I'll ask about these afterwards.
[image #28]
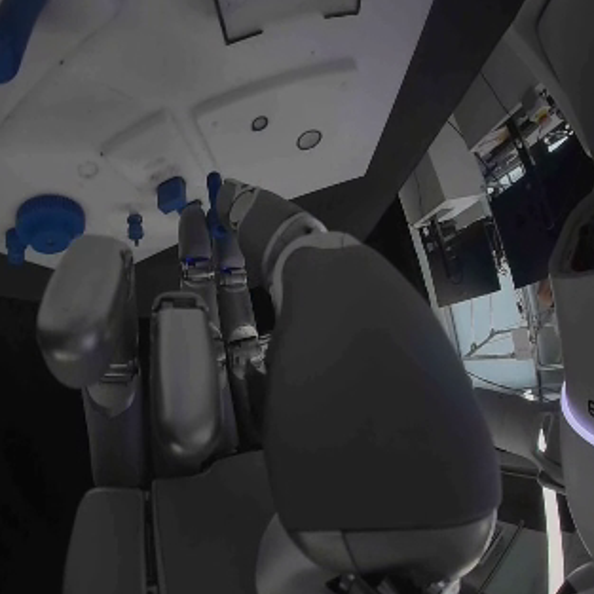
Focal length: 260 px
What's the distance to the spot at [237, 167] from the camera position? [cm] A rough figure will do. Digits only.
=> 20
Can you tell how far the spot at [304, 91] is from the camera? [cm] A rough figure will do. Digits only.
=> 15
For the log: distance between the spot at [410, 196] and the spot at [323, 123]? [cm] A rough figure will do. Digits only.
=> 162
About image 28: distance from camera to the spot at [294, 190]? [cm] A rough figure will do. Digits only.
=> 28
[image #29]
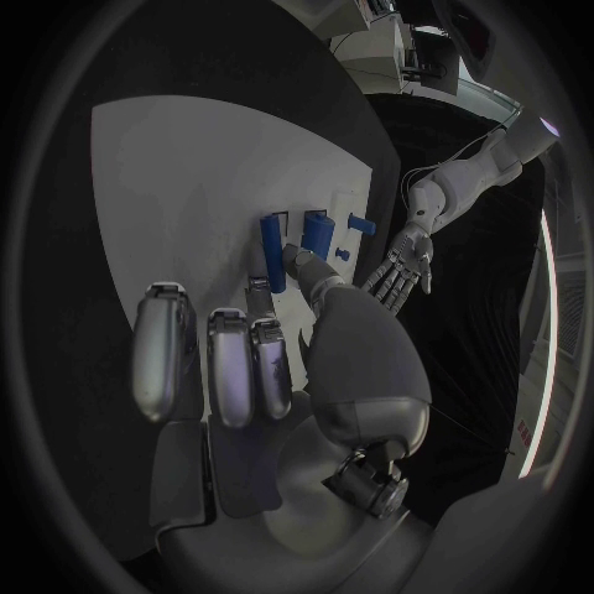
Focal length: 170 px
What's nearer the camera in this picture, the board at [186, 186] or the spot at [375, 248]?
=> board at [186, 186]
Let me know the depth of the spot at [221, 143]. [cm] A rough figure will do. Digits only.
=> 9
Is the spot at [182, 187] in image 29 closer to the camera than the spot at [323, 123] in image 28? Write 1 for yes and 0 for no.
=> 1
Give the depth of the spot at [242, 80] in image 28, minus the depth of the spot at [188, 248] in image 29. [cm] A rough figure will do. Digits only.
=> 3
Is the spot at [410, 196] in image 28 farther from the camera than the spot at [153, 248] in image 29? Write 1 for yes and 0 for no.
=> 1
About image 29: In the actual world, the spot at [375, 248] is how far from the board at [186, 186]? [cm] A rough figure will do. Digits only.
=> 52
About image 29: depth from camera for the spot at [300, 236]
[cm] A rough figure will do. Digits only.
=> 17
